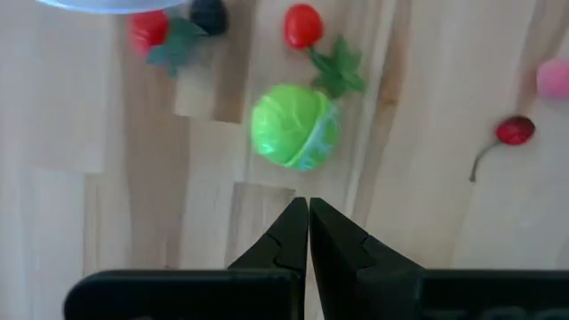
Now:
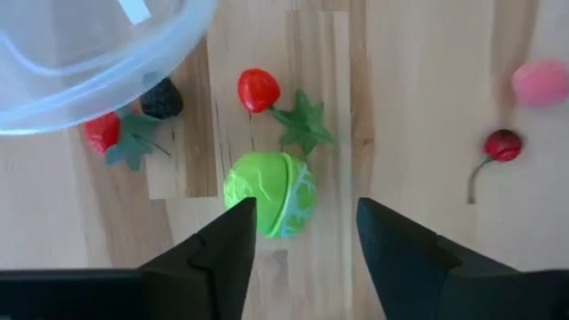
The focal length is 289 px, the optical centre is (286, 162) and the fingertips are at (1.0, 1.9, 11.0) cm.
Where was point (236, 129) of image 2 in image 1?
[272, 63]
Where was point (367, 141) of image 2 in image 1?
[391, 102]
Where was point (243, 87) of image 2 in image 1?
[290, 20]
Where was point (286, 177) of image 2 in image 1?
[316, 111]
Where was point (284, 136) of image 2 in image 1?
[316, 79]
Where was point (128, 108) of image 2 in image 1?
[178, 12]
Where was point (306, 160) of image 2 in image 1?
[334, 103]
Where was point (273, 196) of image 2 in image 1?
[303, 124]
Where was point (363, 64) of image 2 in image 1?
[405, 26]
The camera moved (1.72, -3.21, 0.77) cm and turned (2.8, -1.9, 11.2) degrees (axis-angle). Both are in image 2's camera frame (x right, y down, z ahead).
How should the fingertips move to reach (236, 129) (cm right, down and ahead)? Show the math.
In image 1: (272, 63)
Lens distortion: small
Corrected for the turn = (272, 63) rotated by (-2.8, 1.9, -11.2) degrees = (264, 82)
Shift in y = 82 - 129 = -47 px
Pixels from centre = 82 - 162 = -80 px
Depth = (focal length * move down - pixels from centre * move ahead) / shift = (289 * (-3.21) - (-80) * 0.77) / (-47) = (-927.69 - (-61.6)) / (-47) = -866.09 / (-47) = 18.4 cm
Right of the camera = (x - centre x) * depth / focal length = (236 - 286) * 18.4 / 289 = -3.2 cm
Down from the camera = (y - centre y) * depth / focal length = (129 - 162) * 18.4 / 289 = -2.1 cm
Offset = (right, down, depth) - fingertips = (-3.2, -2.1, 18.4) - (1.0, 1.9, 11.0) = (-4.2, -4.0, 7.4) cm
If I closed now, would that point be between the fingertips? no
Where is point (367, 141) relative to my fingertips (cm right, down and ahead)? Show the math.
In image 1: (391, 102)
Lens distortion: small
Corrected for the turn = (391, 102) rotated by (-2.8, 1.9, -11.2) degrees = (388, 96)
Shift in y = 96 - 141 = -45 px
Pixels from centre = 96 - 162 = -66 px
Depth = (focal length * move down - pixels from centre * move ahead) / shift = (289 * (-3.21) - (-66) * 0.77) / (-45) = (-927.69 - (-50.82)) / (-45) = -876.87 / (-45) = 19.5 cm
Right of the camera = (x - centre x) * depth / focal length = (367 - 286) * 19.5 / 289 = 5.5 cm
Down from the camera = (y - centre y) * depth / focal length = (141 - 162) * 19.5 / 289 = -1.4 cm
Offset = (right, down, depth) - fingertips = (5.5, -1.4, 19.5) - (1.0, 1.9, 11.0) = (4.5, -3.3, 8.5) cm
If I closed now, would that point be between the fingertips? no
